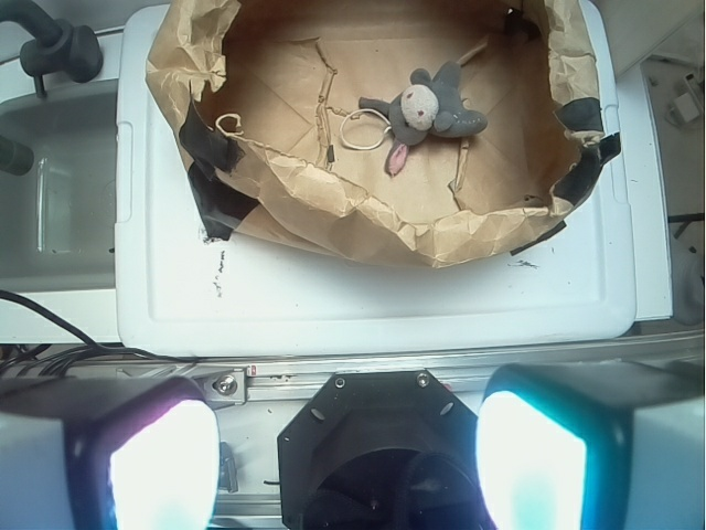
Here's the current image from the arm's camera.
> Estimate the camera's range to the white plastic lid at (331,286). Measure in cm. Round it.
28
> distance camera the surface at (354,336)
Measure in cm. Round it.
27
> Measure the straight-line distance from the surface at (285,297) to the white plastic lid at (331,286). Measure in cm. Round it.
4
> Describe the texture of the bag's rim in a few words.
crumpled and creased
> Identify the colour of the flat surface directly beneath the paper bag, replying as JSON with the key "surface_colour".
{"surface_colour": "white"}
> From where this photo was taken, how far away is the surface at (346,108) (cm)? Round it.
28
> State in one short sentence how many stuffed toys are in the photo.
There is one stuffed toy.
